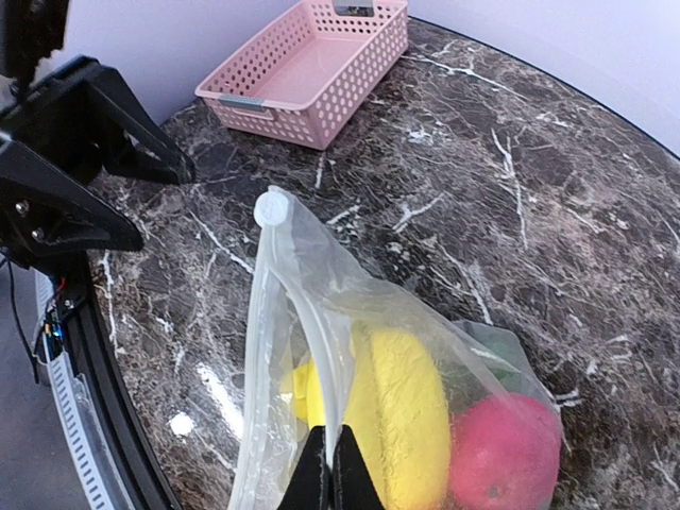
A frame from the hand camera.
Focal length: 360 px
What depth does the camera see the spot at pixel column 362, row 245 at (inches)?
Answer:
~15 in
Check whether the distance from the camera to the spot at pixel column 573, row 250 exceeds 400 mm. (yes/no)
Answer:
No
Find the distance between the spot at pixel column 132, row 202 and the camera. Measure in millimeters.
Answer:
~504 mm
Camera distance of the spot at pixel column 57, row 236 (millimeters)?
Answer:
~144 mm
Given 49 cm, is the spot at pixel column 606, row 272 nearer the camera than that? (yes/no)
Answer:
Yes
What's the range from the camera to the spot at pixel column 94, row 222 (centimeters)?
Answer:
~13 cm
